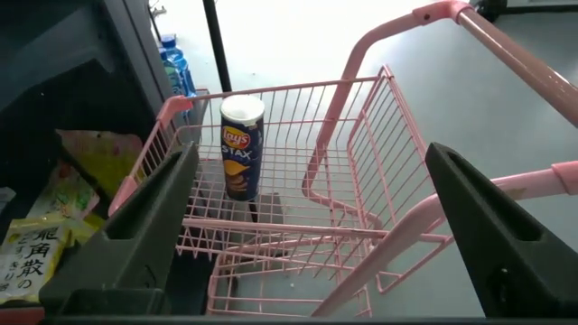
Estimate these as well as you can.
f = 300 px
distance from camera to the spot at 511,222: 8.2 cm
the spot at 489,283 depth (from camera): 8.0 cm
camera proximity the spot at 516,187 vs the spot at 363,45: the spot at 516,187
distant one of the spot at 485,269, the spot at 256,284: the spot at 256,284
